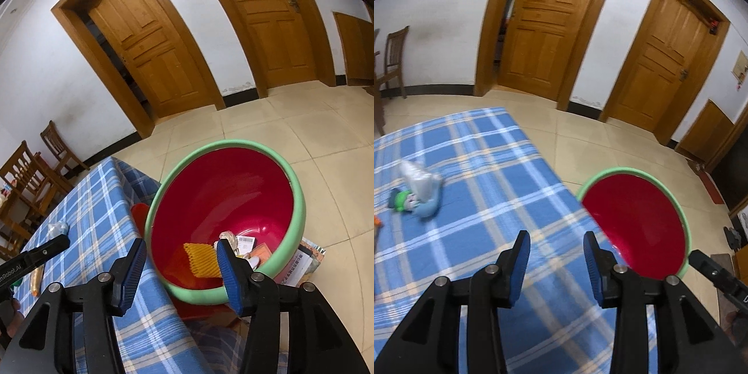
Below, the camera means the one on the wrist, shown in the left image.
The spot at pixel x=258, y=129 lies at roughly 1.173 m from the camera.
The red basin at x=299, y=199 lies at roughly 0.164 m from the camera.
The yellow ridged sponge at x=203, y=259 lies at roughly 0.321 m from the camera.
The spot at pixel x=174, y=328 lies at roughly 0.120 m from the camera.
